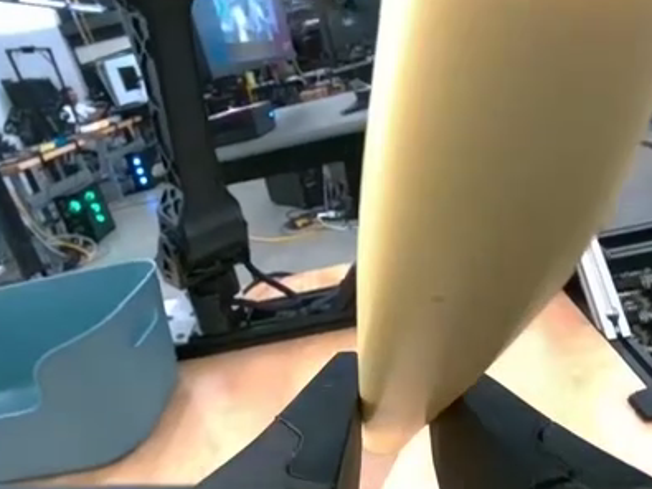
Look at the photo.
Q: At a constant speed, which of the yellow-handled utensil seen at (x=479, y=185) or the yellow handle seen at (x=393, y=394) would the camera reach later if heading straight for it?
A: The yellow handle
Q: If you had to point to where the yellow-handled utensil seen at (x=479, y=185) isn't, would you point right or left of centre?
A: Left
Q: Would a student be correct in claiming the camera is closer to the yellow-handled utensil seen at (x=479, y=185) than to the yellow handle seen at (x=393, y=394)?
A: Yes
